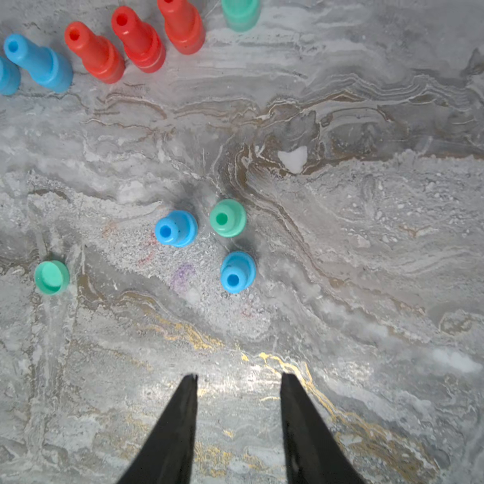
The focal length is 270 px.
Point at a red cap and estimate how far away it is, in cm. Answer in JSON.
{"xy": [93, 47], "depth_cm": 18.2}
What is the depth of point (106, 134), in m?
0.22
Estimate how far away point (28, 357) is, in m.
0.24
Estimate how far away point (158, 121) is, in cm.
21.1
